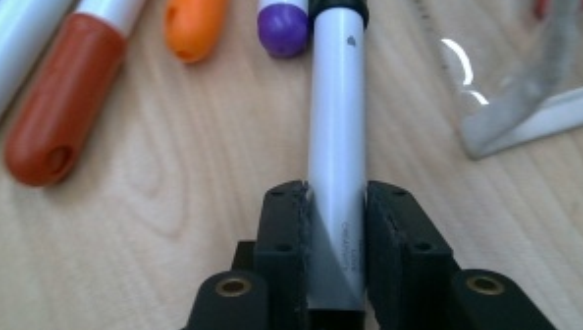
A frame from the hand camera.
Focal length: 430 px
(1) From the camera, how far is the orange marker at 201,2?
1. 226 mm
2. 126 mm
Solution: 2
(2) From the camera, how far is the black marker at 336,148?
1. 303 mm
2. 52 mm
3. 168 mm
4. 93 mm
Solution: 4
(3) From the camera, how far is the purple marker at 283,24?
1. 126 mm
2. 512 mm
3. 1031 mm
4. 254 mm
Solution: 1
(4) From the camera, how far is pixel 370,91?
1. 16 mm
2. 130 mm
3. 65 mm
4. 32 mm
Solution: 2
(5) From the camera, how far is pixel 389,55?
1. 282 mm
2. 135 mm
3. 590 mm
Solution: 2
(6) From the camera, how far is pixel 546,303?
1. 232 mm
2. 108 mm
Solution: 2
